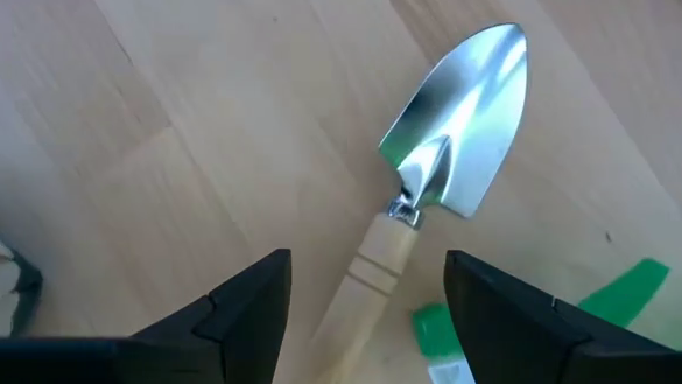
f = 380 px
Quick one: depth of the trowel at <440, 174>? 13.1 centimetres.
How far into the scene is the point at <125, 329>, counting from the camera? 13.8 centimetres.
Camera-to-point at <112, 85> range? 14.2 centimetres.
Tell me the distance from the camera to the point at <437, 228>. 14.0 centimetres.
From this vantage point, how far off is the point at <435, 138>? 12.9 centimetres.
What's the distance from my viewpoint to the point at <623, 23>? 14.4 centimetres.
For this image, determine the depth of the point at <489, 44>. 13.0 centimetres.
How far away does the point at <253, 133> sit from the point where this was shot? 14.2 centimetres.
